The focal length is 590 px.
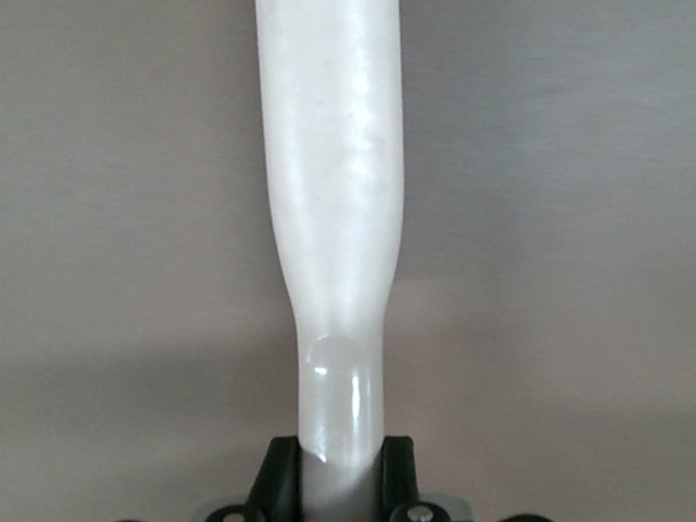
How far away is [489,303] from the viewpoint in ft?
0.694

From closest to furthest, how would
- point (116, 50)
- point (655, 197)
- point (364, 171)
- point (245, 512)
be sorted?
point (245, 512) < point (364, 171) < point (655, 197) < point (116, 50)

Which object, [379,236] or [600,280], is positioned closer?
[379,236]

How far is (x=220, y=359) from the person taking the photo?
224mm

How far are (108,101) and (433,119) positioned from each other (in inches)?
4.80

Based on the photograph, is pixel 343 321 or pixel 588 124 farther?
pixel 588 124

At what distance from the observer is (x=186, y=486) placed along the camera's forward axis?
0.228m

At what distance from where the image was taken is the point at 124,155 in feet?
0.740

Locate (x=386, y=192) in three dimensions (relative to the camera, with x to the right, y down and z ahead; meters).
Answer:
(0.010, -0.017, 0.150)

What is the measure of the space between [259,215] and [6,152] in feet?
0.333

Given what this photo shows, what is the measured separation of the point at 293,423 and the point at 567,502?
105mm

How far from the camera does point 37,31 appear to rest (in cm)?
22.7

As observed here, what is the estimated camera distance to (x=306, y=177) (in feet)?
0.480

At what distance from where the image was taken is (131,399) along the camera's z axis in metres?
0.229

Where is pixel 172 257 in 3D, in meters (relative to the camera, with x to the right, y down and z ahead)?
(-0.065, -0.001, 0.225)

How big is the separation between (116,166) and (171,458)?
0.370 ft

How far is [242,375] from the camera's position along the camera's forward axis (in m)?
0.223

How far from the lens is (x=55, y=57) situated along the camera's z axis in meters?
0.227

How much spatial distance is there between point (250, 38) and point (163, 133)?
0.048 meters

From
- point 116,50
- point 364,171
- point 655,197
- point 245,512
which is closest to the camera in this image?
point 245,512

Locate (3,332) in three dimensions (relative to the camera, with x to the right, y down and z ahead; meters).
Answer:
(-0.133, 0.028, 0.234)

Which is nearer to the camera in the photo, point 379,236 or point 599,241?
point 379,236

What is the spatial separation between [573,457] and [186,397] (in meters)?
0.145
